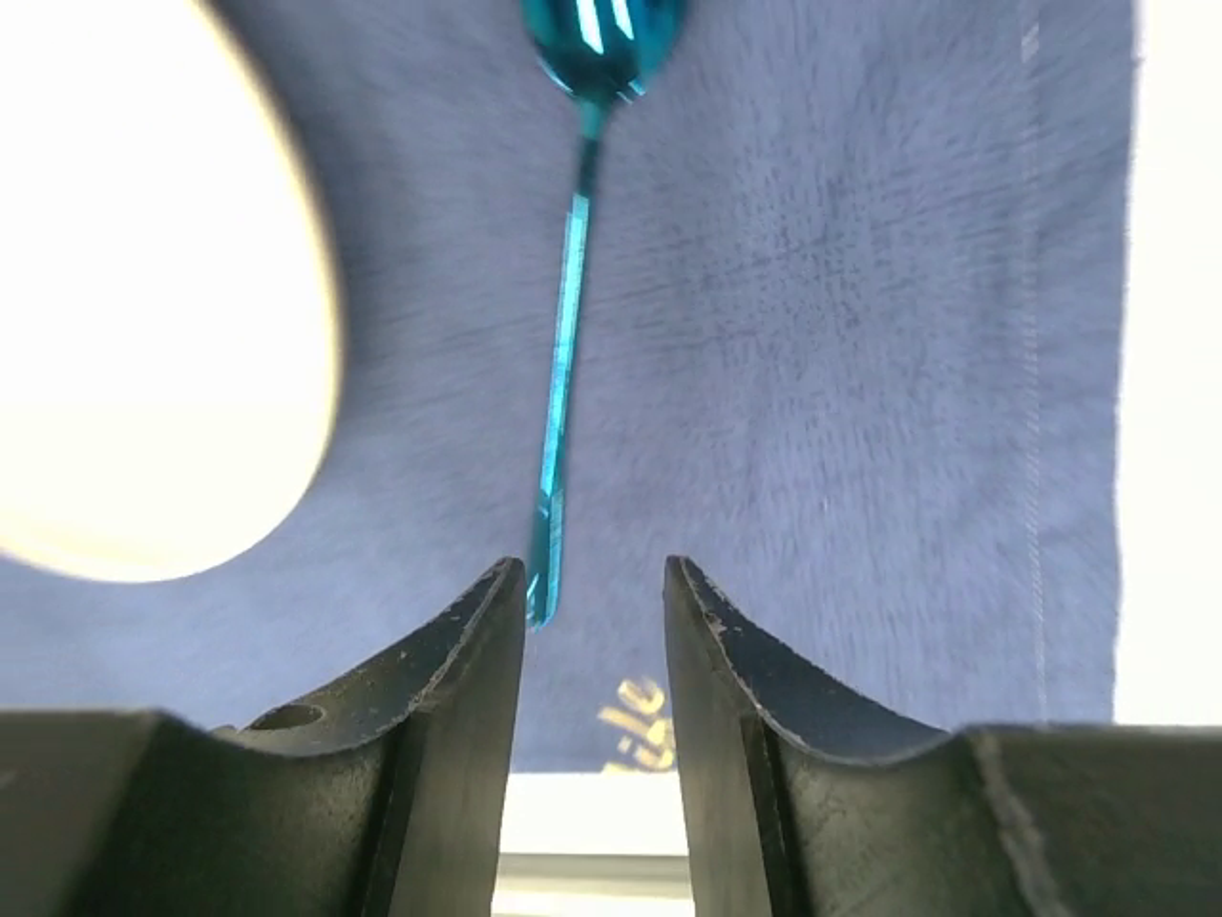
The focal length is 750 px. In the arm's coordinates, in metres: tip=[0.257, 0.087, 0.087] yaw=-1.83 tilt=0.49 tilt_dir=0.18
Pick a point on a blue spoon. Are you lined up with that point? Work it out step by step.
Blue spoon: at (600, 48)
Going straight down, the gripper lands at: (649, 439)
Error right in the picture ~ -0.013 m
Error up in the picture ~ 0.096 m
Picture right, in the arm's axes = (cos(yaw), sin(yaw)) = (cos(-1.83), sin(-1.83)) = (-0.256, -0.967)
Picture up, in the arm's axes = (-sin(yaw), cos(yaw)) = (0.967, -0.256)
Move = error right * picture right + error up * picture up = -0.013 * (-0.256, -0.967) + 0.096 * (0.967, -0.256) = (0.096, -0.012) m
New position = tip + move = (0.257, 0.087) + (0.096, -0.012) = (0.353, 0.075) m
Length of the move = sqrt(0.096**2 + (-0.012)**2) = 0.097 m
Lined up (within 0.02 m)? 0.097 >= 0.02, so no
